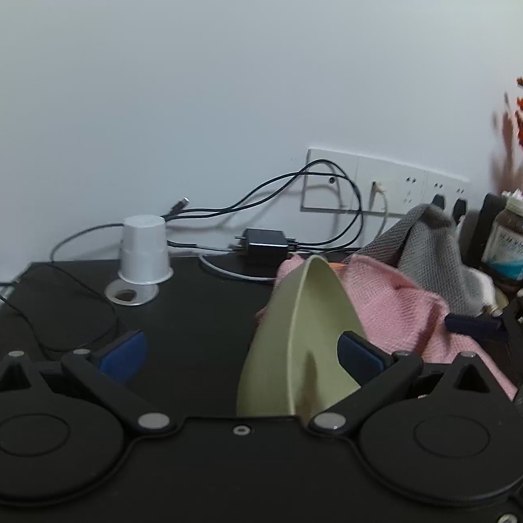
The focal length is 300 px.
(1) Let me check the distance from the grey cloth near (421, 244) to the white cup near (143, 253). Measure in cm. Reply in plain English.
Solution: It comes to 33.0 cm.
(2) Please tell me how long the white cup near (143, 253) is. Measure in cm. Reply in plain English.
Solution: 8.3 cm or so.
